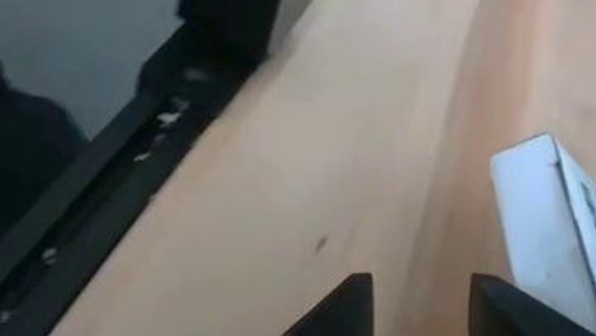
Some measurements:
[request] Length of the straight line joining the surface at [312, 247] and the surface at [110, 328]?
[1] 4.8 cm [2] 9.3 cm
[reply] [1] 4.8 cm
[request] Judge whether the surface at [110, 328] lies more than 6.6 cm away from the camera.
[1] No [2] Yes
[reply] [2] Yes
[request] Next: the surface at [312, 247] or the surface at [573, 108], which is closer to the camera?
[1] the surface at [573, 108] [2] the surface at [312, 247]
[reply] [2] the surface at [312, 247]
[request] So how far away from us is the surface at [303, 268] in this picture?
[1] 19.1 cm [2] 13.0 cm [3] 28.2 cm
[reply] [2] 13.0 cm
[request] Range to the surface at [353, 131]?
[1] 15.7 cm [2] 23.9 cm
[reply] [1] 15.7 cm
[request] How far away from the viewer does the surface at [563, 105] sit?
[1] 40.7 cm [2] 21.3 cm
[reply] [2] 21.3 cm
